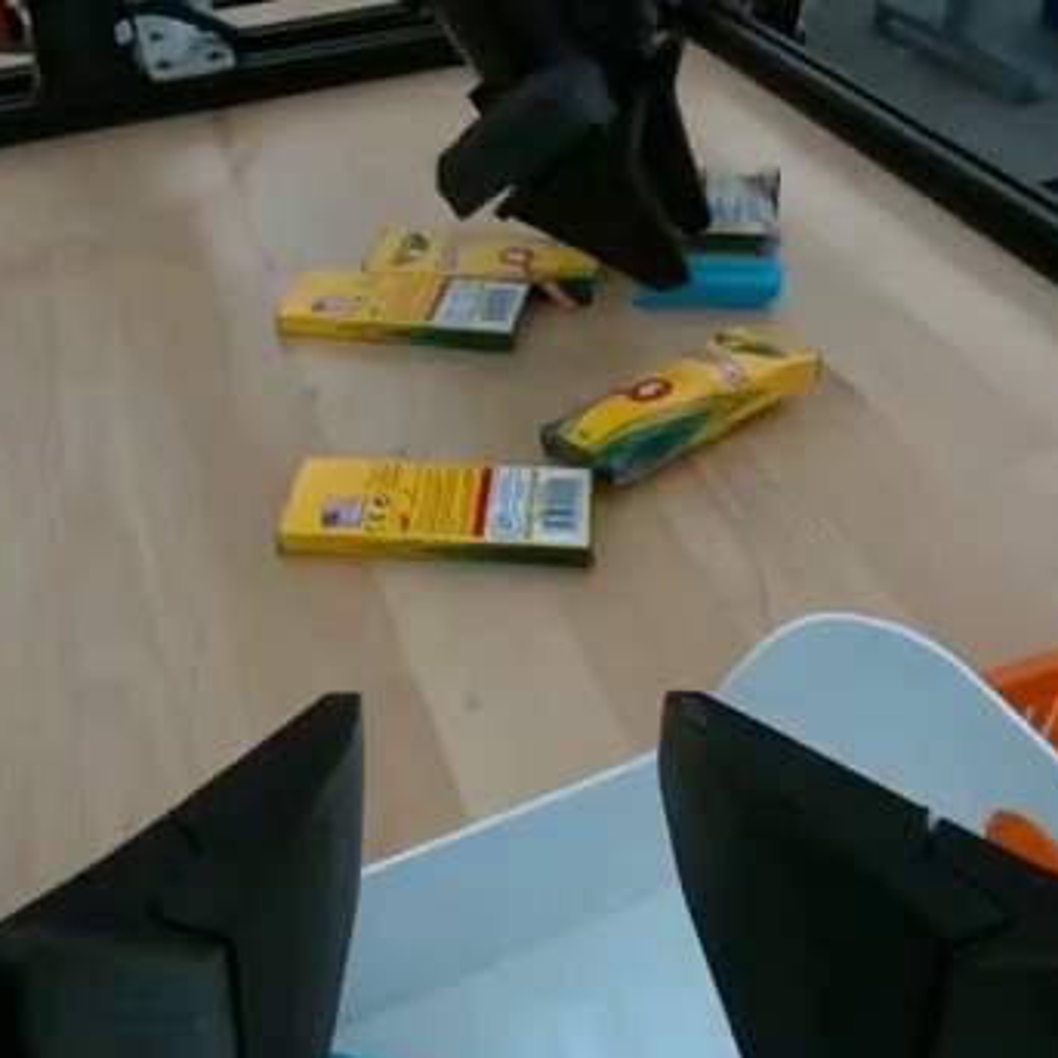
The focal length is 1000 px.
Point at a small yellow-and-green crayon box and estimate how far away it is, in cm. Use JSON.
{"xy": [427, 309], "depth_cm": 39.5}
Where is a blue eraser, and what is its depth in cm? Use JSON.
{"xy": [735, 279], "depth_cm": 39.4}
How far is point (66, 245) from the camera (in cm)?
47.6
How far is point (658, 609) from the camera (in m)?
0.291
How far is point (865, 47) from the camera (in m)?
2.838
